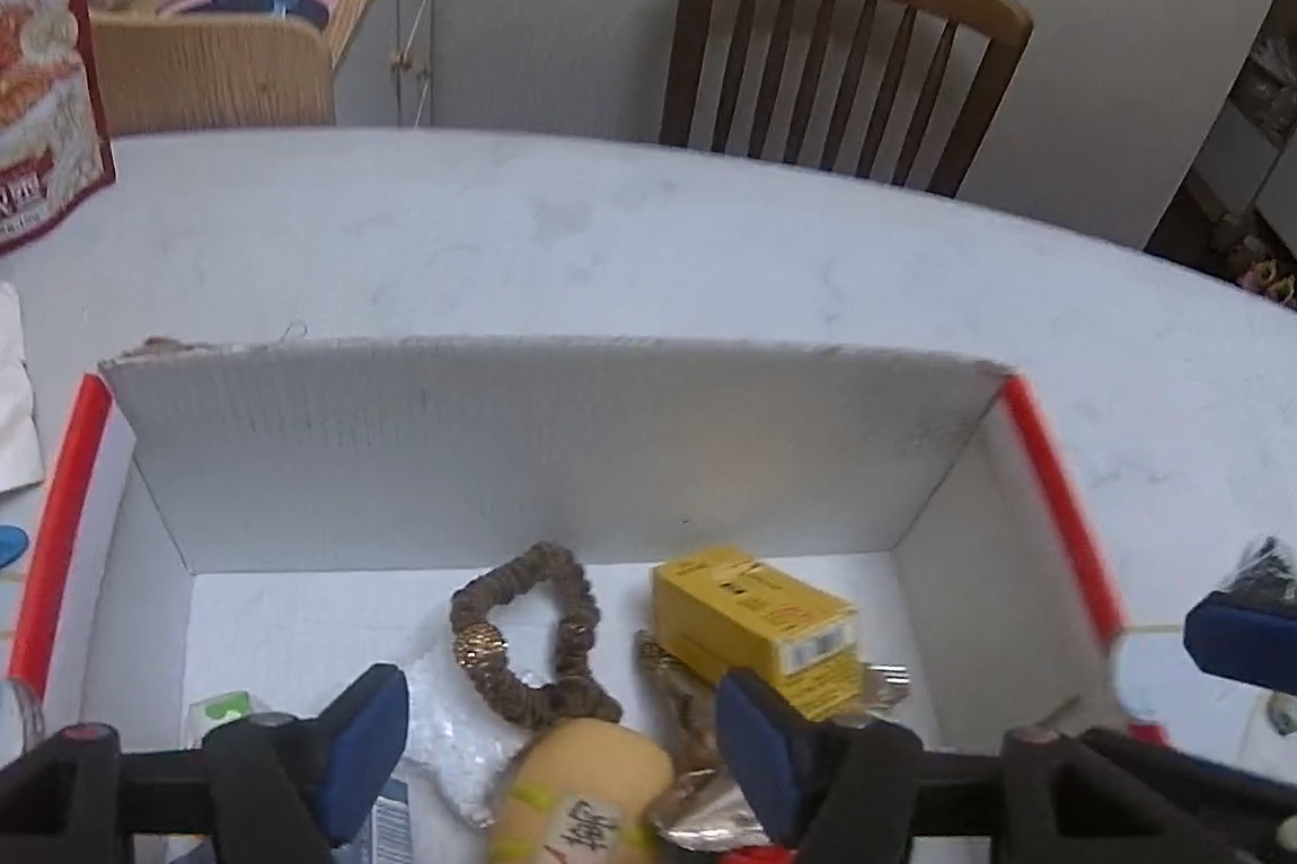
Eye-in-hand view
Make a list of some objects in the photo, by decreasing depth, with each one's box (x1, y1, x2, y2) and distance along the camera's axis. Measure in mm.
1. white cardboard box: [10, 340, 1122, 751]; 266 mm
2. yellow small box: [653, 546, 862, 720]; 240 mm
3. brown hair scrunchie: [450, 543, 623, 733]; 235 mm

